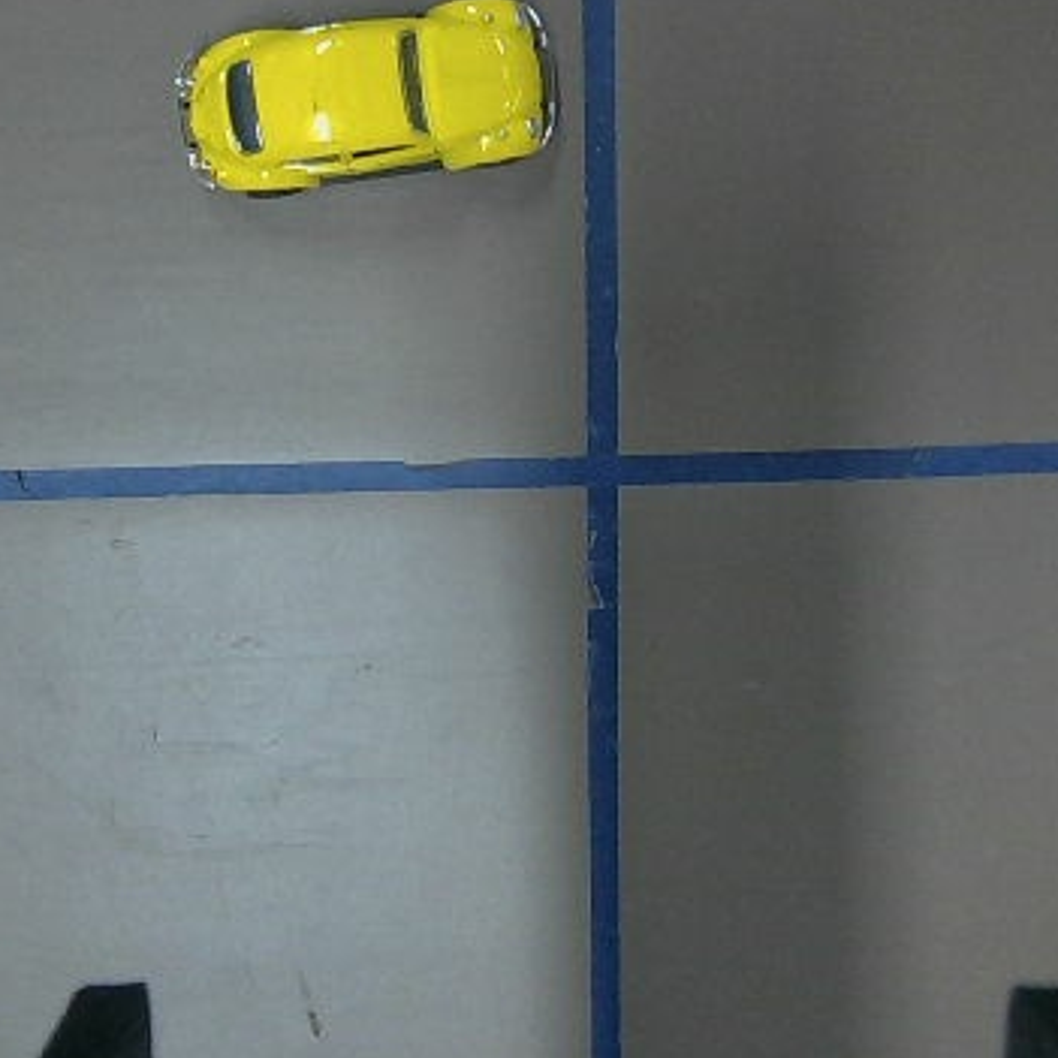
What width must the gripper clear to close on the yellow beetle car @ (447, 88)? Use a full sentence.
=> A gripper closing on the yellow beetle car @ (447, 88) needs an opening of about 43 mm.
